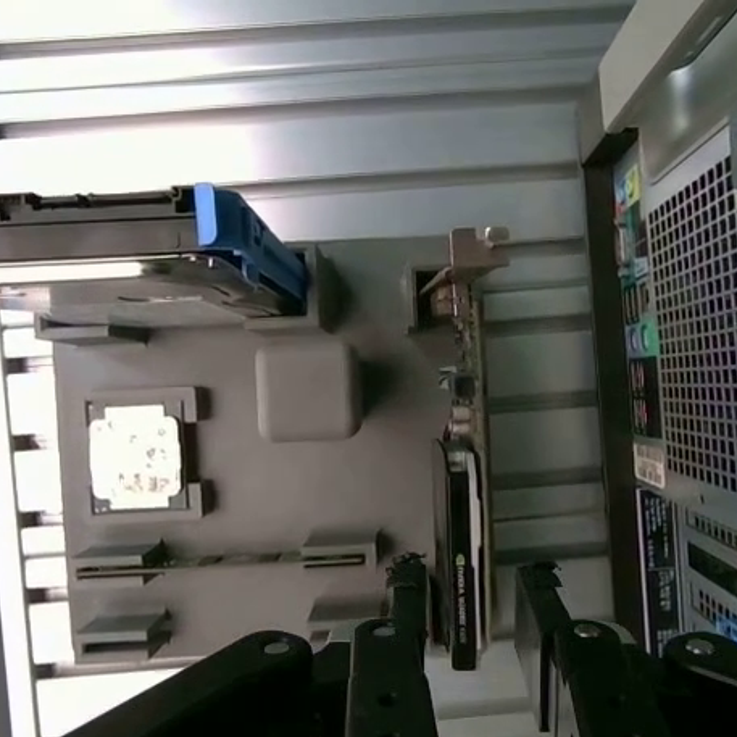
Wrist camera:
Can you tell whether the grey block is broader than 5 cm? -> No
Which is more close to camera, the grey block or the gpu? -> I'd say the grey block.
